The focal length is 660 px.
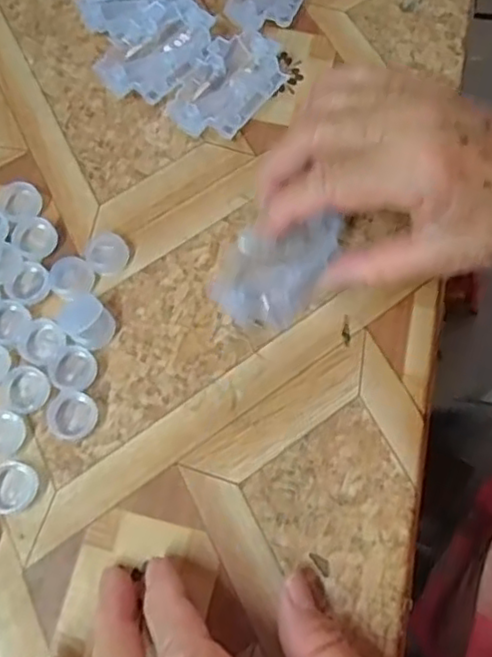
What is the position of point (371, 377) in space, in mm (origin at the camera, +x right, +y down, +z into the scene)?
(57, 21, 303)

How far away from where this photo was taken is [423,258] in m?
0.283

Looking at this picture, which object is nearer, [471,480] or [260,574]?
[260,574]

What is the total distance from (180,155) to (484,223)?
16.3 centimetres

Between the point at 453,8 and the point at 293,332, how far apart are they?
0.710 ft

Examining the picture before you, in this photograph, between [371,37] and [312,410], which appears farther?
[371,37]

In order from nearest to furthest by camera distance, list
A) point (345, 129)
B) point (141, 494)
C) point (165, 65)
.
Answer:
point (345, 129)
point (141, 494)
point (165, 65)

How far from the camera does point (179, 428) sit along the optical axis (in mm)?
304

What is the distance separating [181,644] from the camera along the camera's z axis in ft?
0.800

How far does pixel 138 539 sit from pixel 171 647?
0.185 ft

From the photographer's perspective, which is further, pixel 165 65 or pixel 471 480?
pixel 471 480

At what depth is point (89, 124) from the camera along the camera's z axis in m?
0.351

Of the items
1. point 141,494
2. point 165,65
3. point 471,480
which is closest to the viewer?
point 141,494

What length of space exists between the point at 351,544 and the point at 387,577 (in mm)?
18

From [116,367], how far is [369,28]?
23.5 centimetres

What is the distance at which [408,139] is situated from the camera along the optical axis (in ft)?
0.825

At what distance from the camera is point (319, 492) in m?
0.292

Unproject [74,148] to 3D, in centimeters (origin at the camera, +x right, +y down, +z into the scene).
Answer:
(-9.2, -9.7, 34.8)

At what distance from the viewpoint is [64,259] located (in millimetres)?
326

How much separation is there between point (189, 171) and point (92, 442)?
0.141 m

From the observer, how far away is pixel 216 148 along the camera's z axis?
0.341 m

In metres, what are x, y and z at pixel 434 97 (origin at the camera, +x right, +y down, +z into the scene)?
(0.081, -0.099, 0.267)

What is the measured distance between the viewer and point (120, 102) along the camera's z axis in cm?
35.1
